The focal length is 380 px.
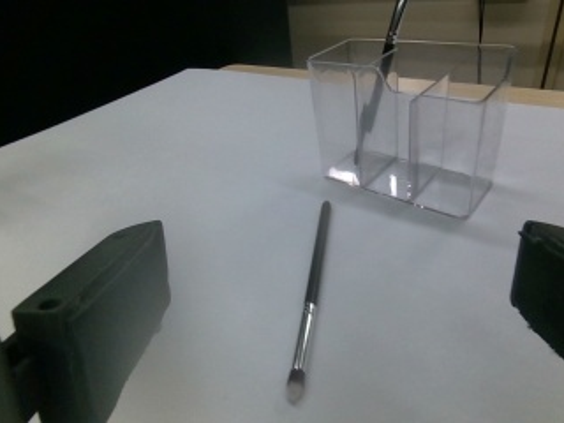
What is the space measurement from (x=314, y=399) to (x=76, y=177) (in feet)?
1.146

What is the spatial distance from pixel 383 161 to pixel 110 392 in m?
0.240

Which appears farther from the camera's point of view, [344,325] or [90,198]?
[90,198]

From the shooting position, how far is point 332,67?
261 millimetres

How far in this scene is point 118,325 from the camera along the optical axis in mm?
72

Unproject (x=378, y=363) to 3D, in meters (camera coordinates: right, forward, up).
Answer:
(0.047, 0.185, -0.075)

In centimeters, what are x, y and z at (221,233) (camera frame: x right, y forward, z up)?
(-4.5, 29.2, -1.7)

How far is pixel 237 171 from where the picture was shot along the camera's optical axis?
0.365m

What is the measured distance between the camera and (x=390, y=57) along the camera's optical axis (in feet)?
0.907

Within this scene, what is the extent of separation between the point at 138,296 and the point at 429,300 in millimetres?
174

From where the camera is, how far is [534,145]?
31.4cm

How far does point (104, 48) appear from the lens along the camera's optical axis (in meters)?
0.918

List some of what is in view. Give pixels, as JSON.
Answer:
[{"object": "clear divided holder", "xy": [413, 124]}]

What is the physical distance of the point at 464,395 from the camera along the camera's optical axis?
16.5 centimetres

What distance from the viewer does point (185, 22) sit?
1.049 metres

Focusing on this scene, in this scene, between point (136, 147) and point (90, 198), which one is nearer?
point (90, 198)

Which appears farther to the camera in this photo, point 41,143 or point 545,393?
point 41,143

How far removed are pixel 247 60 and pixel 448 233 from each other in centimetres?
117.0
